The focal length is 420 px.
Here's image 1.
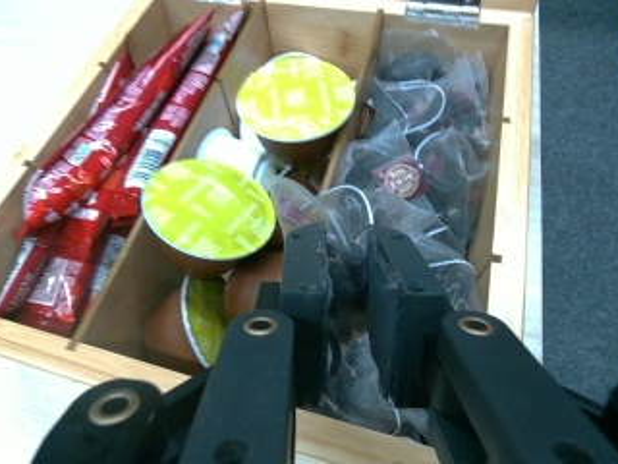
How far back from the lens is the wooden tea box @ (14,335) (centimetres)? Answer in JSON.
{"estimate_cm": 15.1}
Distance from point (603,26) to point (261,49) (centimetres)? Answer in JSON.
{"estimate_cm": 148.3}
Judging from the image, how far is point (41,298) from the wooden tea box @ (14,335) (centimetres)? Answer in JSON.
{"estimate_cm": 4.4}
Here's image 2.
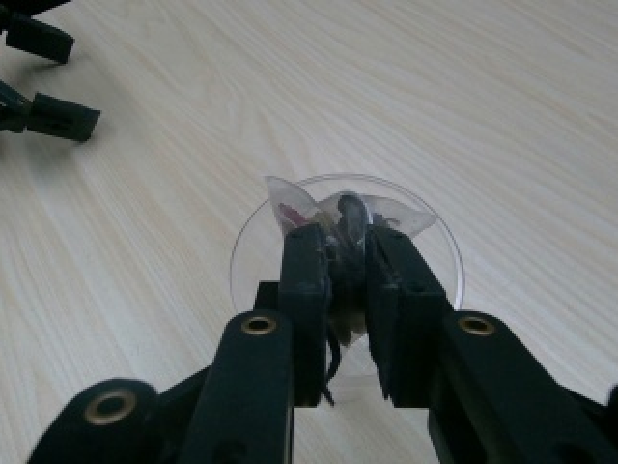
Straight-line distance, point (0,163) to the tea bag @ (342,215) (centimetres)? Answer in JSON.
{"estimate_cm": 27.3}
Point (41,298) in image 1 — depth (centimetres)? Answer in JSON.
{"estimate_cm": 19.2}
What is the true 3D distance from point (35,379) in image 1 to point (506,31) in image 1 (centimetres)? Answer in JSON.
{"estimate_cm": 30.8}
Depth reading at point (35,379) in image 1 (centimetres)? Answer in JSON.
{"estimate_cm": 21.9}
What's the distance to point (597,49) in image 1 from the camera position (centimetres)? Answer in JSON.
{"estimate_cm": 123.7}
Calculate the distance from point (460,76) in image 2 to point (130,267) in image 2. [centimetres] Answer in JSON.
{"estimate_cm": 26.2}
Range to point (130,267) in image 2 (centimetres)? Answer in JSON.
{"estimate_cm": 23.6}
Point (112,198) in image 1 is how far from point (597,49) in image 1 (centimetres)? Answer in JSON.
{"estimate_cm": 150.4}
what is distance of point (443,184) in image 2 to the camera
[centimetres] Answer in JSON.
{"estimate_cm": 25.8}
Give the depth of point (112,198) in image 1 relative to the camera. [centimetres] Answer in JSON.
{"estimate_cm": 18.9}
